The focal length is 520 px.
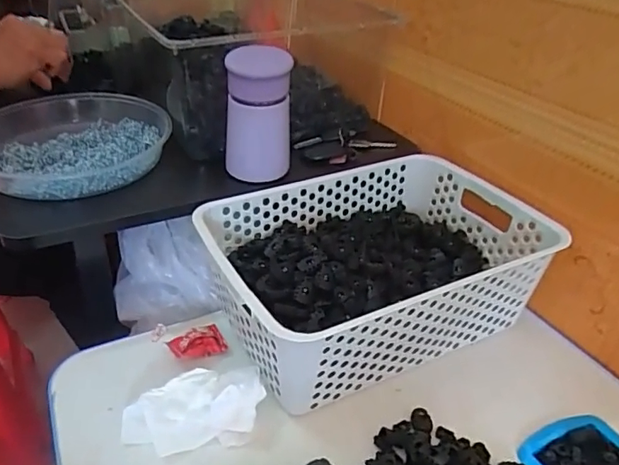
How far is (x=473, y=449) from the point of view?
0.432 meters

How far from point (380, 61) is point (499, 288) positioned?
0.386m

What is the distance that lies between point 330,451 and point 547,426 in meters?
0.189

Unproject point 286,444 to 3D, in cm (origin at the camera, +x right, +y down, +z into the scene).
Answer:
(-2.0, 17.5, 42.6)

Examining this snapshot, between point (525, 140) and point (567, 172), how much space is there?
62 millimetres

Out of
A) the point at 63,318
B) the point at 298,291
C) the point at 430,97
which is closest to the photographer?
the point at 298,291

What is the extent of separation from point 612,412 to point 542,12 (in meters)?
0.366

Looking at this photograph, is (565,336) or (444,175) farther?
(444,175)

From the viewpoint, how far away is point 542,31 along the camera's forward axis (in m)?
0.515

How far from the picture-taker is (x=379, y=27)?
26.64 inches

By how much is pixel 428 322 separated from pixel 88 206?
376mm

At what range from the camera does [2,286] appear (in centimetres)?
84.6

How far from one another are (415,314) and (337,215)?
0.205 metres

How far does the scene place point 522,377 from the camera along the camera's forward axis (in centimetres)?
51.1

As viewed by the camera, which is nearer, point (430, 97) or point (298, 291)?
point (298, 291)

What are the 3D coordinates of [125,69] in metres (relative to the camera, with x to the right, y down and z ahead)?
(-0.317, -0.280, 0.867)

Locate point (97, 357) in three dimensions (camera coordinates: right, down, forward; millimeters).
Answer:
(-210, 123, 493)

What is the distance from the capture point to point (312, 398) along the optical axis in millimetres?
437

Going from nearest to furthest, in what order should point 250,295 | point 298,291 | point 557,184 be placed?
point 250,295 < point 298,291 < point 557,184

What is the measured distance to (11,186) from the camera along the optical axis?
0.537m

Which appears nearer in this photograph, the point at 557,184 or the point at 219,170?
the point at 557,184

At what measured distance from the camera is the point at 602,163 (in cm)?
48.7

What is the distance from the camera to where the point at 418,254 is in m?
0.560
